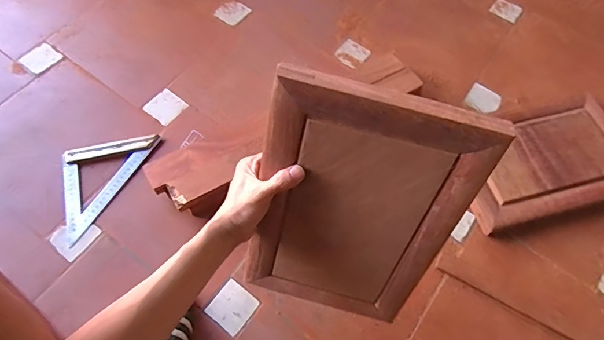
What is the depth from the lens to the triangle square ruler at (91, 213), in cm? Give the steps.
Edges: (159, 135), (68, 245)
Real size parallel to the image plane ≈ 26.7 cm
Size in pixels = √((159 − 68)² + (245 − 135)²) = 143 px
Focal length ≈ 420 px
Depth = focal length × real size ÷ size in pixels = 420 × 26.7 ÷ 143 = 78.4 cm
